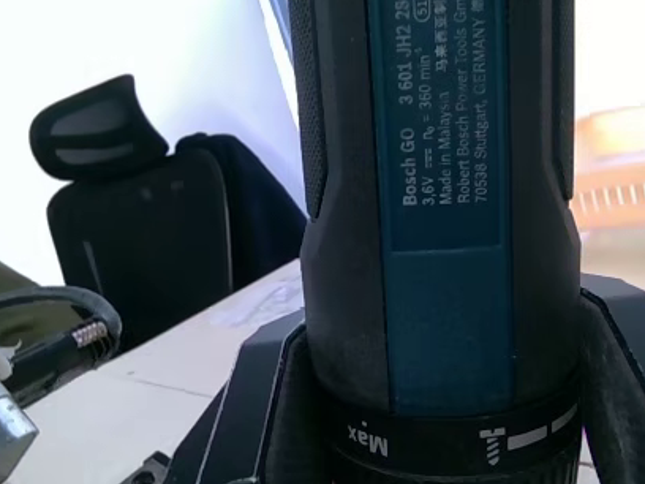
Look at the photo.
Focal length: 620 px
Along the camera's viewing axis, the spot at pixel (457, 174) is 6.6 cm out.
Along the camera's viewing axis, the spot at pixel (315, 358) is 8.1 cm out.
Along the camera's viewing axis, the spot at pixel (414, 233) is 6.8 cm out.
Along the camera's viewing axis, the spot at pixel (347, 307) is 7.3 cm out.
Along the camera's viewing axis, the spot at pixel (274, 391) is 7.2 cm out.
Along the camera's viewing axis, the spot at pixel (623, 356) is 6.5 cm out.
